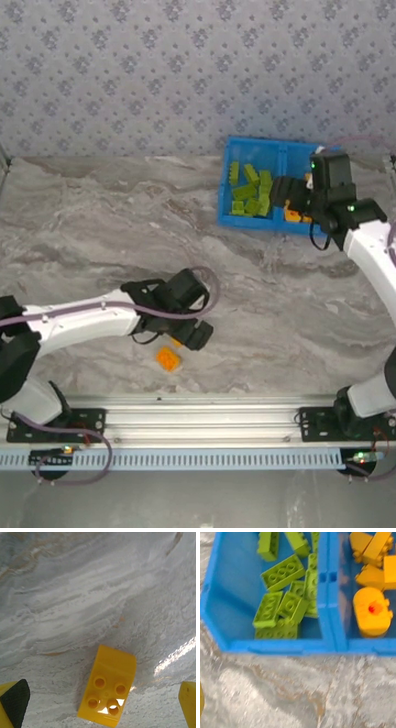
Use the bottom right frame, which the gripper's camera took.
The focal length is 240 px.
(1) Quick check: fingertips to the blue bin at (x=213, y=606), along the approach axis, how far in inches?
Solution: Something like 7.2 inches.
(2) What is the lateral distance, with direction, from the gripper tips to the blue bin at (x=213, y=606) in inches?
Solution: That's 4.5 inches left.
